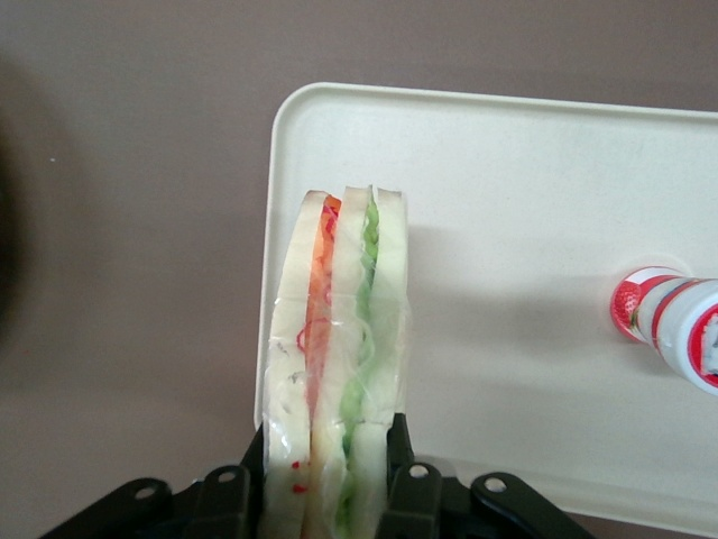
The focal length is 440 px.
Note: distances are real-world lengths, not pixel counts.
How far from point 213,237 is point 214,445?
0.532 feet

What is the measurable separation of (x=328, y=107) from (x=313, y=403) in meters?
0.212

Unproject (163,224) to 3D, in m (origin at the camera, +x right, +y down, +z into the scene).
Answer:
(-0.145, -0.038, 0.316)

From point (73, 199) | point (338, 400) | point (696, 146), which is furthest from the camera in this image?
point (73, 199)

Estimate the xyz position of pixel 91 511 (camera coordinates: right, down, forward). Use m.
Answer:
(-0.061, 0.053, 0.097)

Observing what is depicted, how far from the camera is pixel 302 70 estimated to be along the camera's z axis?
287 mm

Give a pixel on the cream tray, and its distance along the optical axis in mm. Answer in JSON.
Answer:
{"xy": [527, 202], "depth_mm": 280}

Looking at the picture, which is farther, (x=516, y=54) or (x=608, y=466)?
(x=608, y=466)

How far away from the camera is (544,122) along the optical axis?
272 mm

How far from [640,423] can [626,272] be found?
104 millimetres

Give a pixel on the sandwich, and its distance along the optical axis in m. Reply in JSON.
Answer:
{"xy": [334, 337], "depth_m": 0.151}

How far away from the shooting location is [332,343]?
15.0 cm

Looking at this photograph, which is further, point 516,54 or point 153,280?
point 153,280

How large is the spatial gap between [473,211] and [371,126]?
0.286ft

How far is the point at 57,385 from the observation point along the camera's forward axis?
34.9 centimetres

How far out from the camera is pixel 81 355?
1.119ft

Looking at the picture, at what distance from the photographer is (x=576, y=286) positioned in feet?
0.932

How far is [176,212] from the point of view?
1.028 feet

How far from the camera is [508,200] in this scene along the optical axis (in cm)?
28.1

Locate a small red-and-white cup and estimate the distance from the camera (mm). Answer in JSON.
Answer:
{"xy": [673, 325], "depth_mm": 207}
